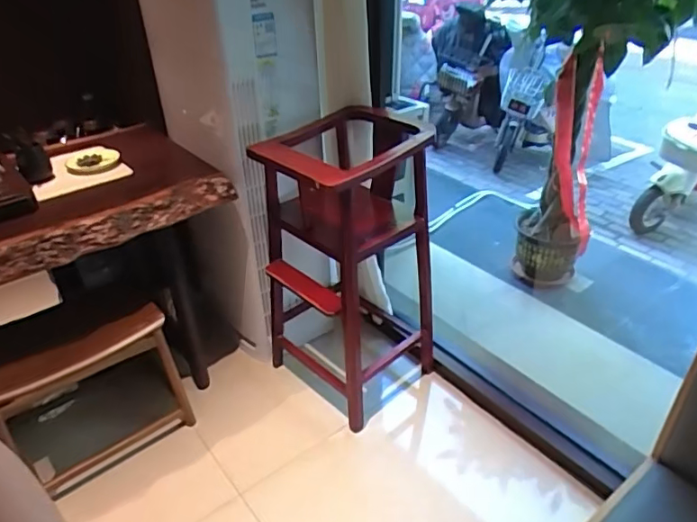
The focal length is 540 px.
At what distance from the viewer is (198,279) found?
1.960 m

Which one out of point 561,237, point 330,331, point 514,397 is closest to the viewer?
point 514,397

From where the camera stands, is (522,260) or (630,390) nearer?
(630,390)

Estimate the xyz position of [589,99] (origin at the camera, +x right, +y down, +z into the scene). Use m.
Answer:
(1.019, -0.684, 2.296)

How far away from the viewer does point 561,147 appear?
2.277 meters

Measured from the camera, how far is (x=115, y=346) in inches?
59.70

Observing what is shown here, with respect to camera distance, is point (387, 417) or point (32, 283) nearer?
point (387, 417)

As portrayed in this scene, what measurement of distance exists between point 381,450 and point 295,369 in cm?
42.9

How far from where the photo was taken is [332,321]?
2.100 metres

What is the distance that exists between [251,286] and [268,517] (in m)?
0.734

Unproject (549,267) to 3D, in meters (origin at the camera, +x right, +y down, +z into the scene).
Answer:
(0.941, 0.032, 2.538)

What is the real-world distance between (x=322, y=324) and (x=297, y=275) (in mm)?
485

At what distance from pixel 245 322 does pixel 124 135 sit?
78.9 cm

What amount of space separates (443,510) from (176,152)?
136.6cm

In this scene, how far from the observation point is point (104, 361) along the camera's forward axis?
1532 millimetres

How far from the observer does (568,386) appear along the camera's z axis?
87.98 inches

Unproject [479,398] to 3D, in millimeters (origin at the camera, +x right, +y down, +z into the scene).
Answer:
(454, 476, 1881)

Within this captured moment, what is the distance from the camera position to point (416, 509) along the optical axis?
5.161 feet

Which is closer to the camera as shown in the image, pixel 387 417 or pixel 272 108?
pixel 272 108

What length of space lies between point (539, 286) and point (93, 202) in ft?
6.495

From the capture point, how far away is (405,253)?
9.131ft

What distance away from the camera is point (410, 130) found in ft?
5.026

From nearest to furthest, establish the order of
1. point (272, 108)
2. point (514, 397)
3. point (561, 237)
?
point (272, 108) → point (514, 397) → point (561, 237)
